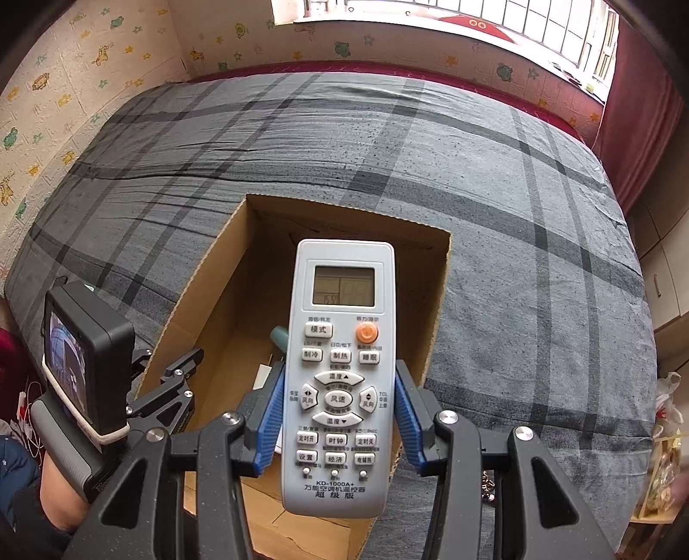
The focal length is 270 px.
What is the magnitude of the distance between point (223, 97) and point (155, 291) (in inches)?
28.21

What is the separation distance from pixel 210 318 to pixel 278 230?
0.412 feet

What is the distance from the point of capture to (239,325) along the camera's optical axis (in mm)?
308

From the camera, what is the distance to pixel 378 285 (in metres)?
0.116

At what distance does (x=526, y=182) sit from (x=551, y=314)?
11.47 inches

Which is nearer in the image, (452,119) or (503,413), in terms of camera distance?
(503,413)

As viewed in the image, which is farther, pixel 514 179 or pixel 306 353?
pixel 514 179

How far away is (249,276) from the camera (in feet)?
1.009

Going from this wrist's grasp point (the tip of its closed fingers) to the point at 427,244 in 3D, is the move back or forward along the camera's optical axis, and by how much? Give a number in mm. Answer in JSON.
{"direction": "forward", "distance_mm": 104}

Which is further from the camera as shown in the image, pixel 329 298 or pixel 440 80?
pixel 440 80

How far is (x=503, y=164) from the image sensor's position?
42.0 cm

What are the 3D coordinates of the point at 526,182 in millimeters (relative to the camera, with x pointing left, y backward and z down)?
(-375, -397, -233)

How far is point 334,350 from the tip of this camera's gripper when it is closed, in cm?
2.8

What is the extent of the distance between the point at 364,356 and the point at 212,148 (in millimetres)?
624

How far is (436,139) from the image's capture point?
1.488 feet

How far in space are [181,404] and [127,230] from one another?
1.488 ft

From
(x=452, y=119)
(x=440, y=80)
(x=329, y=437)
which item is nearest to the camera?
(x=329, y=437)

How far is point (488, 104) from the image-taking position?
51.2cm

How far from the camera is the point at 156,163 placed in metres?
0.507

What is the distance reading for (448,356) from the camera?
0.901ft

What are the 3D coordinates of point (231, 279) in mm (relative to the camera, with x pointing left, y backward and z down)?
(118, -269, -21)

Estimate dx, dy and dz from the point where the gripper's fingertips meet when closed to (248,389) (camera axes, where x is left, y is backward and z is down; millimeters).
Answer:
(104, -146, 66)

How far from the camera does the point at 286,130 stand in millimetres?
498

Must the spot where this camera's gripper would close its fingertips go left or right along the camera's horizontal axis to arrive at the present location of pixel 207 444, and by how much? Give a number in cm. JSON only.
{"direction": "left", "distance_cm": 4.0}

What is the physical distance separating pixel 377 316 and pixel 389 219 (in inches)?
5.68

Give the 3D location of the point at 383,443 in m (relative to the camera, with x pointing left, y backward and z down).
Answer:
(-0.018, -0.096, 0.059)

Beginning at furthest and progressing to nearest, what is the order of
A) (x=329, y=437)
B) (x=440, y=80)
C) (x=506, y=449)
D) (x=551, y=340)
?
1. (x=440, y=80)
2. (x=551, y=340)
3. (x=329, y=437)
4. (x=506, y=449)
